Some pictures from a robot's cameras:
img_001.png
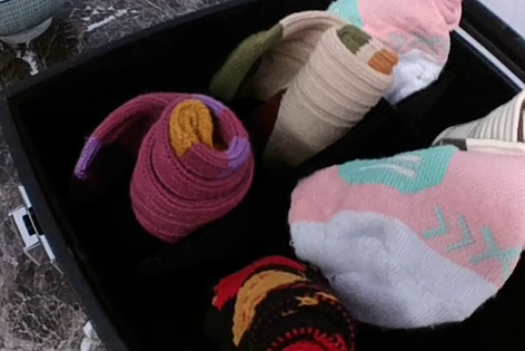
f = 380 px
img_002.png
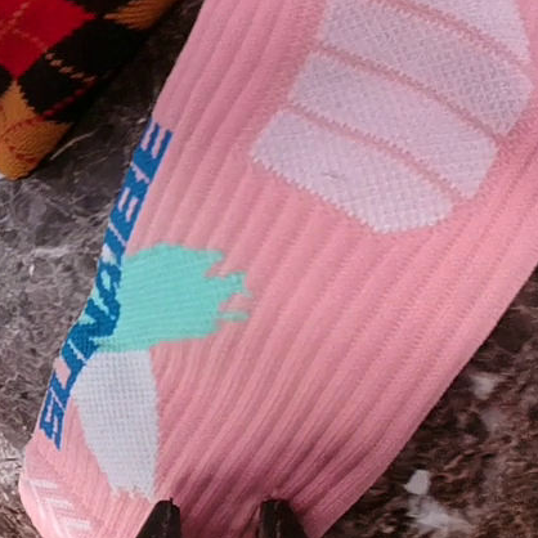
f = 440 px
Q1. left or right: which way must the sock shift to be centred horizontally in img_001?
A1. Left

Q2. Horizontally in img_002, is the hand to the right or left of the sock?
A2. Left

